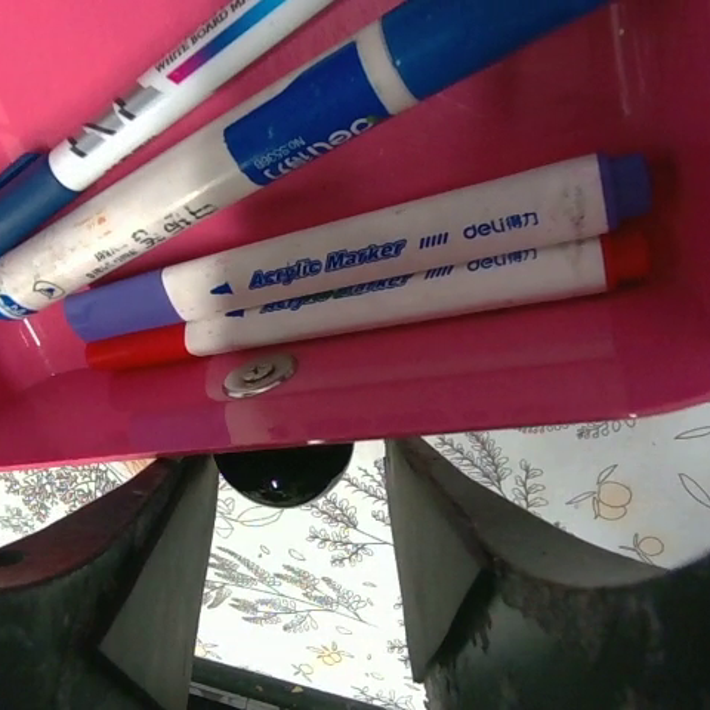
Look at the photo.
Along the direction of approach, how far does the marker at pixel column 438, row 37 lie ahead of the tips? I need it in inches. Reply in plain English.

The marker at pixel column 438, row 37: 0.7 inches.

To center the gripper on the marker at pixel column 438, row 37, go left or right? Reply in plain English.

I'd say right.

